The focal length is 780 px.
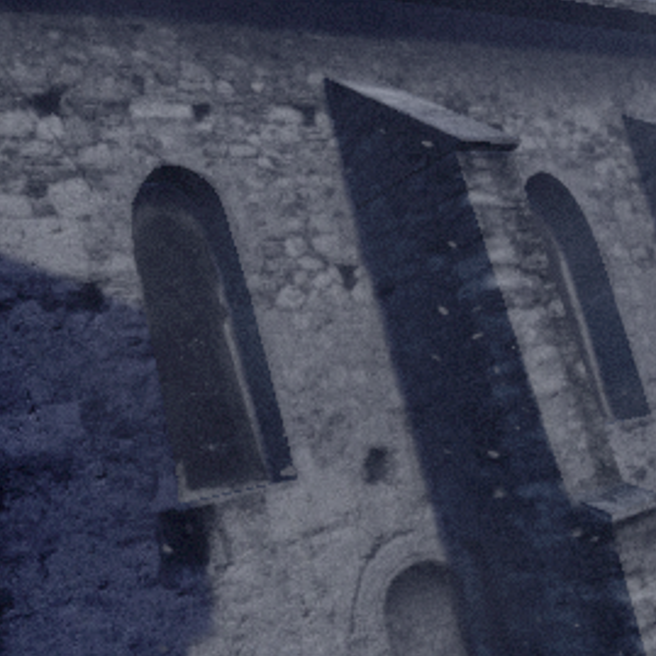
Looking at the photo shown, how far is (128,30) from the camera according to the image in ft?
20.3

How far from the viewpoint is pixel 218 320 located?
20.9 ft

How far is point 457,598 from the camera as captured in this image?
21.9ft

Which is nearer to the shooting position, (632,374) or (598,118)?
(632,374)

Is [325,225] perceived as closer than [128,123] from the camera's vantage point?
No

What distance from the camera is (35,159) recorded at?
5.43 meters

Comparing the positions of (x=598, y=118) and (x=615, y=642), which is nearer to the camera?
(x=615, y=642)

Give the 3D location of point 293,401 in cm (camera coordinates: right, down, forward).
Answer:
(-31, 58, 622)

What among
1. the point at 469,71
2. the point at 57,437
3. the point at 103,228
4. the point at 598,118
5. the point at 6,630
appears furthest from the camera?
the point at 598,118

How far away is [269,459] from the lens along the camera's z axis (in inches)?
249

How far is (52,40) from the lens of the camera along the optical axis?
5.77 metres

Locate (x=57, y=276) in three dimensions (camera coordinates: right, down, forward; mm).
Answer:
(-1932, -366, 5301)

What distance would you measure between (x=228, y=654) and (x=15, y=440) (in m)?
2.11

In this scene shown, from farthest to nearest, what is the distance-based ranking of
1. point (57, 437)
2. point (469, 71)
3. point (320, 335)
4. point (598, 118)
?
point (598, 118) > point (469, 71) > point (320, 335) > point (57, 437)

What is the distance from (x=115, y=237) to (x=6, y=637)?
2.87 meters

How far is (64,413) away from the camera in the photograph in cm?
508

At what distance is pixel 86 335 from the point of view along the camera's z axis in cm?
532

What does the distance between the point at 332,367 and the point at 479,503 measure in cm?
156

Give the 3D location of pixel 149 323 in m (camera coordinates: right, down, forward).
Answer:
(-1.42, -0.04, 6.00)

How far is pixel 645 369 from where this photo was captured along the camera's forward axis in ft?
29.3

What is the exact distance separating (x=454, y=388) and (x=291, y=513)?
5.47ft

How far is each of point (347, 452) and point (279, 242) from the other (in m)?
1.81

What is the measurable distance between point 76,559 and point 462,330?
3.40m
